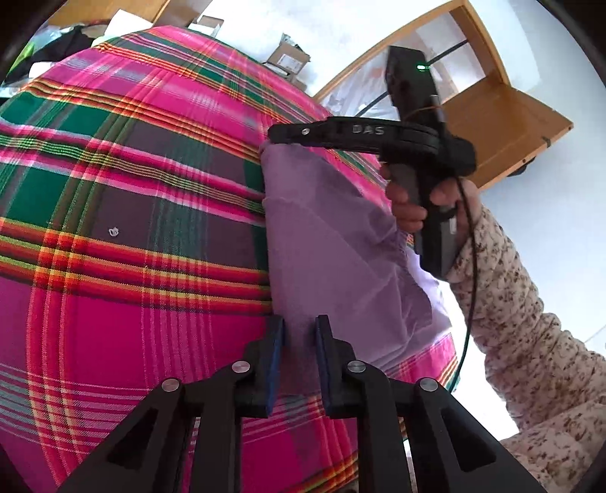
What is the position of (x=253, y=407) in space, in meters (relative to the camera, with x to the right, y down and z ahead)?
(-0.016, 0.048, 0.064)

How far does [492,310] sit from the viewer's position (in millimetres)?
186

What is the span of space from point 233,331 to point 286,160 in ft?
0.476

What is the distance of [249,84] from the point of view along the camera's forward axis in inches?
11.74

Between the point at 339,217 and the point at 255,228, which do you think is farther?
the point at 339,217

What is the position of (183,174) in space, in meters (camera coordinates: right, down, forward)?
(-0.083, -0.060, 0.140)

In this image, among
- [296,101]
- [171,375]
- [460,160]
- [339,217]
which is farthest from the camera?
[296,101]

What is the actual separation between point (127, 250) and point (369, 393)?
123 mm

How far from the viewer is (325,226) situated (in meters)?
0.168

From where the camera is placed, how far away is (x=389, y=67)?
15.6 cm

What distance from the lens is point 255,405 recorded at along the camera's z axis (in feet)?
0.210

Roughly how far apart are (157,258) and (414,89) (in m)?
0.209

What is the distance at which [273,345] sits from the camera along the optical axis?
3.66 inches

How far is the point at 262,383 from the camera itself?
2.86 inches

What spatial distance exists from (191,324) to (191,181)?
3.79 inches

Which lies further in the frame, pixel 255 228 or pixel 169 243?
pixel 255 228

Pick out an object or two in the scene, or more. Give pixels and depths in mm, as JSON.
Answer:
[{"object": "pink plaid cover", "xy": [124, 228], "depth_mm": 97}, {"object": "folded purple garment", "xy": [333, 243], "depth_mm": 168}]

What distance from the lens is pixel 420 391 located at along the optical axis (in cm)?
6.2
